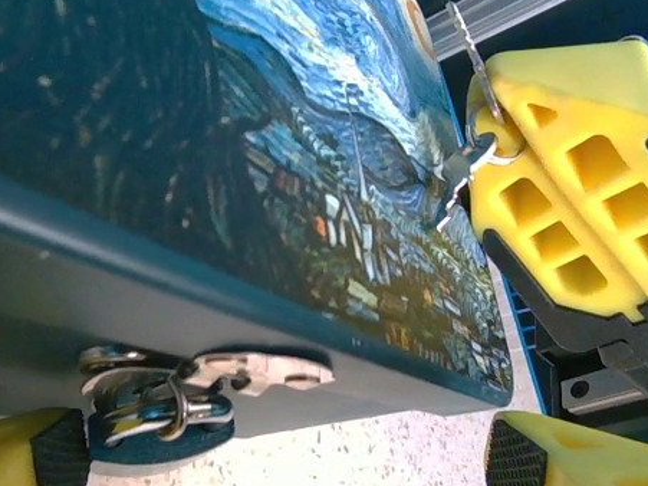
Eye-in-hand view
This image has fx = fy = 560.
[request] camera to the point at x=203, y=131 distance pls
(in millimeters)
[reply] 63 mm.
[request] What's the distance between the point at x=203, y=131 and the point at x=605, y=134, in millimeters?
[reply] 91 mm.
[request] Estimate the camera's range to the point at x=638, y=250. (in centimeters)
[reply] 12.7 cm.
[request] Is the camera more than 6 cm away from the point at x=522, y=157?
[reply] Yes.
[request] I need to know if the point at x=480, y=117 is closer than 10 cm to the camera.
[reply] No.
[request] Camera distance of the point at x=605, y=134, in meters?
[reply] 0.119 m.
